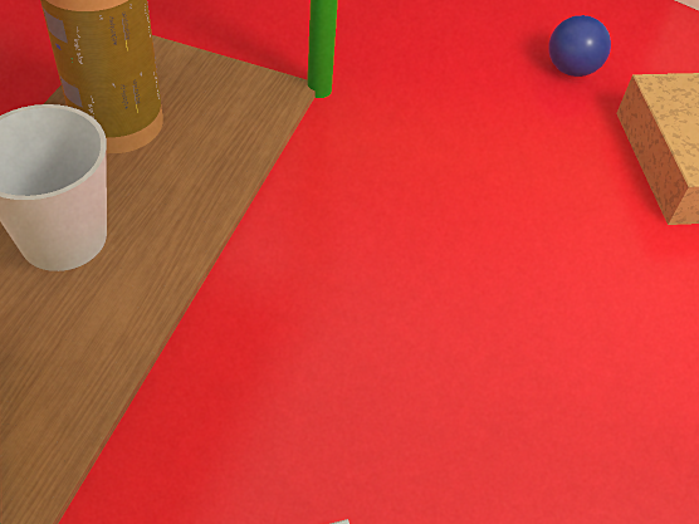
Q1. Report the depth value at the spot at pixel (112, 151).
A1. 0.563 m

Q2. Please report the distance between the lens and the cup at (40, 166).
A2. 0.505 m

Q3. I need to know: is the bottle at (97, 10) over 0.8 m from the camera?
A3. No

